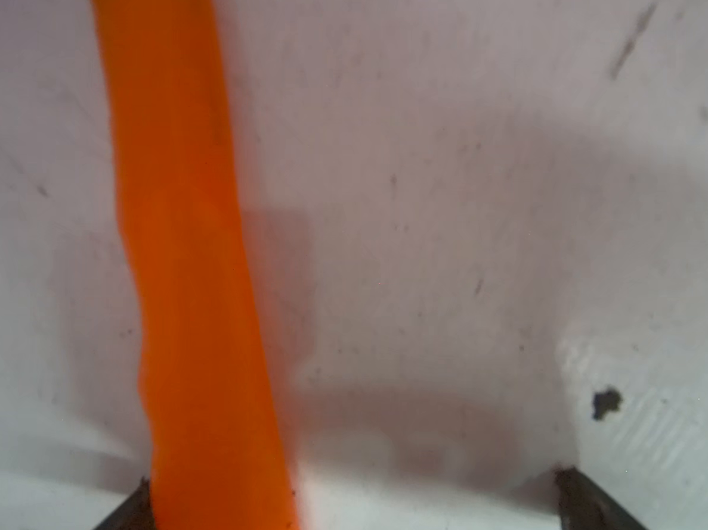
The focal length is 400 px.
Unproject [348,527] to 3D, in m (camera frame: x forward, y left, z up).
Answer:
(0.101, 0.001, -0.062)

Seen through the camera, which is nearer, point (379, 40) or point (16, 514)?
point (379, 40)

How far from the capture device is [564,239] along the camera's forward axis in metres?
0.071

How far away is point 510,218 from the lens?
0.070m

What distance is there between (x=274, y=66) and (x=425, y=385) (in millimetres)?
63

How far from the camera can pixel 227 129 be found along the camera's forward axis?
2.59 inches

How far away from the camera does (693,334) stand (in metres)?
0.076

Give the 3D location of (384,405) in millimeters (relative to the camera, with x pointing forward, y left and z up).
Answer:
(86, -7, -29)

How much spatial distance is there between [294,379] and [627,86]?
77 mm

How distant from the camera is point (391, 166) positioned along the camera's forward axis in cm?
6.7

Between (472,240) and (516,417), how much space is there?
0.040 m

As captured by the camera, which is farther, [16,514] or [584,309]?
[16,514]

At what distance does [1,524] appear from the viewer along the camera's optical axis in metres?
0.106

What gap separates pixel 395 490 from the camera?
0.313 feet

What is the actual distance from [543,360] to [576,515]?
0.110ft

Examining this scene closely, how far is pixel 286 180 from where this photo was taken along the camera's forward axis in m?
0.069

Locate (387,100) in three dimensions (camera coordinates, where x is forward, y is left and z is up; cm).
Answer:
(6.4, -0.5, 2.4)

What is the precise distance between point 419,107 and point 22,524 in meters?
0.137

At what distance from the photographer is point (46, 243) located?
0.249 feet

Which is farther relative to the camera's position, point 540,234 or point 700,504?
point 700,504
